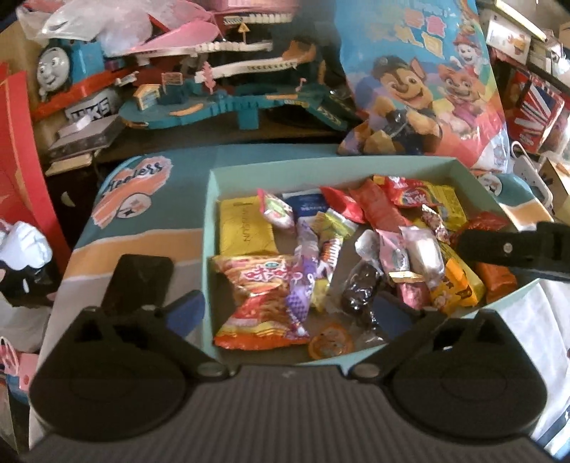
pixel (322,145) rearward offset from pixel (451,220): 143mm
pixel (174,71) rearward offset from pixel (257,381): 387mm
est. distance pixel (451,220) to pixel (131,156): 551mm
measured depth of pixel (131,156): 433mm
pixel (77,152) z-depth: 409mm
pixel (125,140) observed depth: 455mm
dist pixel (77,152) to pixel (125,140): 116mm
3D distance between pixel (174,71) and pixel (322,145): 347mm
